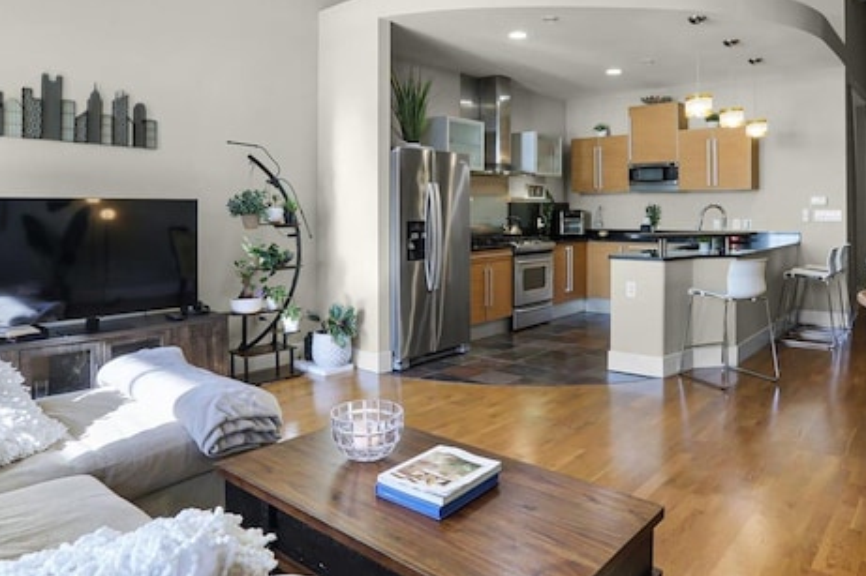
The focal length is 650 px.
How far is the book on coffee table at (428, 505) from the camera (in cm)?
168.4
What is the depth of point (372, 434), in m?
1.99
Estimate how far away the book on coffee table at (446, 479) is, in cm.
178.0
